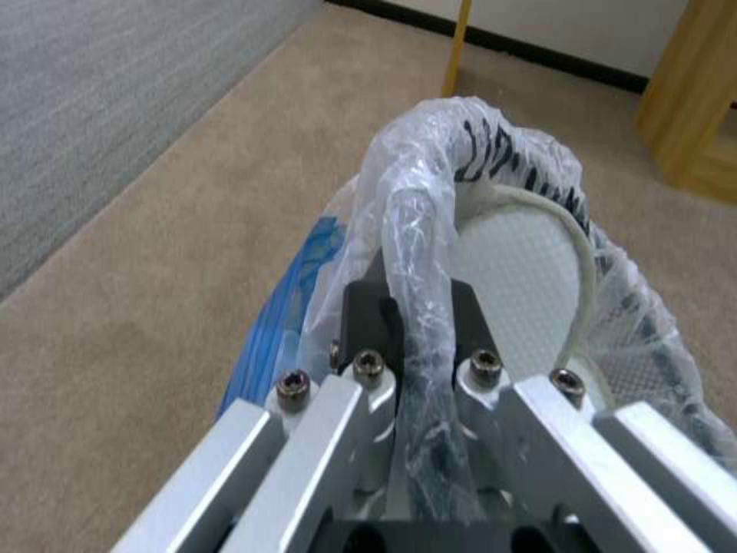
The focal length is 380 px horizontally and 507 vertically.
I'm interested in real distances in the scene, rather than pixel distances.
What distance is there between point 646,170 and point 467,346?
123.9cm

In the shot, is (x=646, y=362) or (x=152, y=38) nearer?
(x=646, y=362)

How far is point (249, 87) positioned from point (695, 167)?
1.185 meters

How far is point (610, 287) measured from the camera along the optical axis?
0.199 meters

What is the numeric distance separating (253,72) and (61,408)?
814 millimetres

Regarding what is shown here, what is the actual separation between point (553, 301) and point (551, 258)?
1.4 cm

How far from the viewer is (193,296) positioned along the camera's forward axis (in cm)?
55.7

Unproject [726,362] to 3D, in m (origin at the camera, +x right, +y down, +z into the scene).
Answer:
(0.627, 0.114, 0.631)

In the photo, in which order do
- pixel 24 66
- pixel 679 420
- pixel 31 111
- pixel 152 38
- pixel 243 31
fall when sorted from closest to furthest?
pixel 679 420, pixel 31 111, pixel 24 66, pixel 152 38, pixel 243 31

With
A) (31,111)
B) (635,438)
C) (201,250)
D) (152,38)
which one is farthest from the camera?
(152,38)

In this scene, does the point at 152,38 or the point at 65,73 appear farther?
the point at 152,38

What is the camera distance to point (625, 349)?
0.667 feet

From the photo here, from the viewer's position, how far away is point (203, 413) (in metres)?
0.456

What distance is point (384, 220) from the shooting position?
0.356 ft

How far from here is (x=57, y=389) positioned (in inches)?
17.69

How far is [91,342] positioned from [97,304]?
54 mm

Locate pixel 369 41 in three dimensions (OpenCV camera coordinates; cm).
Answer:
(1.4, -63.1, 132.4)

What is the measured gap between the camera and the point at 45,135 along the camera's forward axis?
74.2 cm

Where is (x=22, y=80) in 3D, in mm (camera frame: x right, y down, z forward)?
(-793, -338, 849)

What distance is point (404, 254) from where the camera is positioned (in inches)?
4.03

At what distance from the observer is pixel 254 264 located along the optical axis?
2.001ft

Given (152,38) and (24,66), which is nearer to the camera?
(24,66)

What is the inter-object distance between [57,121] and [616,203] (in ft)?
4.200
